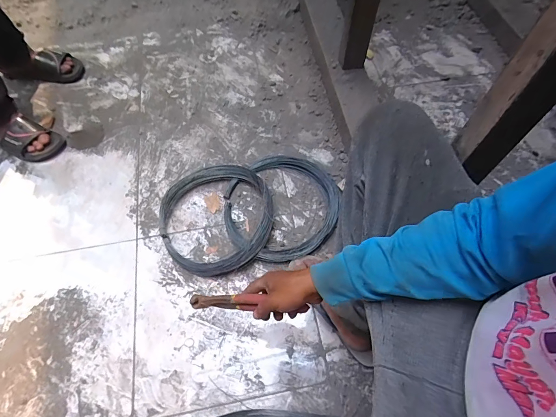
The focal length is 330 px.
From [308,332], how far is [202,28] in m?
1.058

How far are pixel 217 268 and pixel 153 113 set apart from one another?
54.5cm

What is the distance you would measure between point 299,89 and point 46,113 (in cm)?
77.5

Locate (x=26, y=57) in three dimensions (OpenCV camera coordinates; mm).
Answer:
(-754, -452, 979)

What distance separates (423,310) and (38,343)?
771 mm

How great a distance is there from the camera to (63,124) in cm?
97.3

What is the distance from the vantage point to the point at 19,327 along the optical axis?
2.342 feet

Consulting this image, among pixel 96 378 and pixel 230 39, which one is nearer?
pixel 96 378

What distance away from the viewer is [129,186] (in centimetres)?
88.1

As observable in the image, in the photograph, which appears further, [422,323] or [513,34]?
[513,34]

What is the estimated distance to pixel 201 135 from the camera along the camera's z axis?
3.141ft

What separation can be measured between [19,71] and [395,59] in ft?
3.951

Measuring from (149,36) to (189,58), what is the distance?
0.601 feet

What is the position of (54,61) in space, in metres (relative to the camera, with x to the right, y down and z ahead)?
(-0.700, -0.459, 1.022)

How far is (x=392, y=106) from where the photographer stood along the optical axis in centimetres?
44.4

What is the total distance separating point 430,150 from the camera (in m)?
0.441

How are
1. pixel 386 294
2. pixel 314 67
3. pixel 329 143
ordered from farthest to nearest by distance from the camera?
pixel 314 67 > pixel 329 143 > pixel 386 294

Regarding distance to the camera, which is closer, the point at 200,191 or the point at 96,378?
the point at 96,378

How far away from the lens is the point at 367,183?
466 millimetres

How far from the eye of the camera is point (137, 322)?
2.370ft

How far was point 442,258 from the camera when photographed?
1.299 feet

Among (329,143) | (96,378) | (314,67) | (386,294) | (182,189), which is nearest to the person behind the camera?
(386,294)

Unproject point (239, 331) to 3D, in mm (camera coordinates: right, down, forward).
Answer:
(-85, 268, 714)
